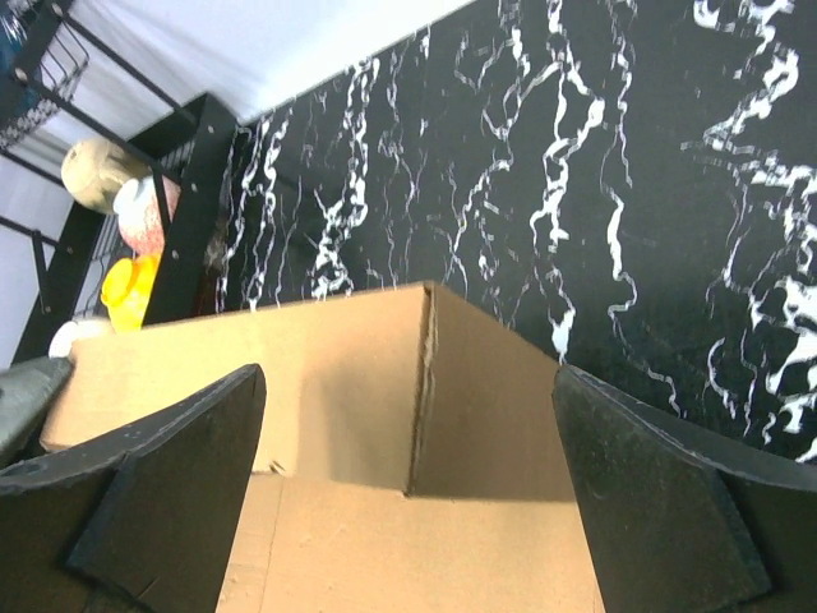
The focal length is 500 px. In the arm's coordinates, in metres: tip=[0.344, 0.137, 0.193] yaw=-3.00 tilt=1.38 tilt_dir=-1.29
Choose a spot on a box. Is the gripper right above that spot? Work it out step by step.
Box: pixel (406, 401)
Where the gripper would land: (407, 377)
Error right in the image: about 0.005 m
Error up in the image: about -0.010 m
Image right, in the arm's axes = (cos(yaw), sin(yaw)) = (cos(-3.00), sin(-3.00)) = (-0.990, -0.141)
Image up, in the arm's axes = (-sin(yaw), cos(yaw)) = (0.141, -0.990)
Move = error right * image right + error up * image up = 0.005 * (-0.990, -0.141) + (-0.010) * (0.141, -0.990) = (-0.006, 0.009) m
Goal = tip + move = (0.344, 0.137) + (-0.006, 0.009) = (0.338, 0.146) m
Length of the move = sqrt((-0.006)^2 + 0.009^2) = 0.011 m
Lined up (within 0.02 m)? 0.011 < 0.02, so yes
